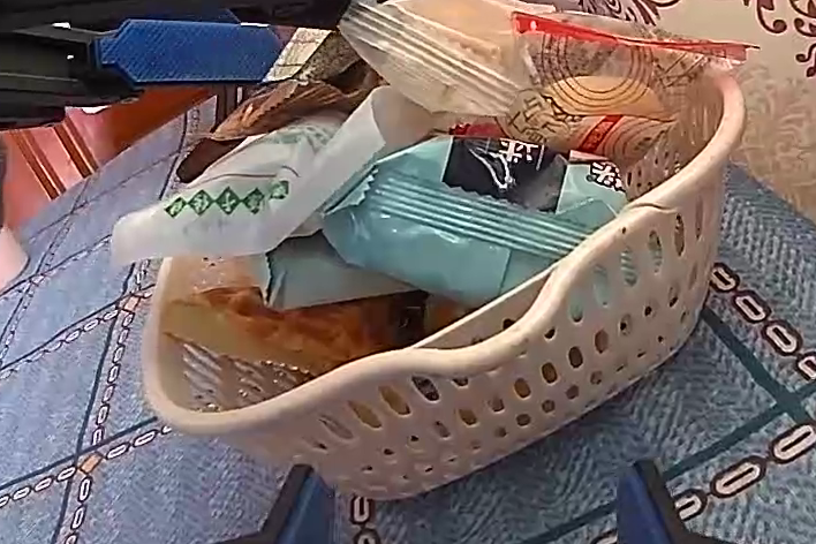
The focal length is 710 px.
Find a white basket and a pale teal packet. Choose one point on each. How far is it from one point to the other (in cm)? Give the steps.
White basket: pixel (398, 423), depth ≈ 14.9 cm
Pale teal packet: pixel (462, 220), depth ≈ 15.4 cm
Gap across the image ≈ 4.6 cm
Depth gap = 15.4 − 14.9 = 0.5 cm
Distance = √(gap across the image² + depth gap²) = √(4.6² + 0.5²) = 4.6 cm
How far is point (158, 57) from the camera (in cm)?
16.3
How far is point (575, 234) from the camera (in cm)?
15.5
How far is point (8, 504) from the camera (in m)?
0.270
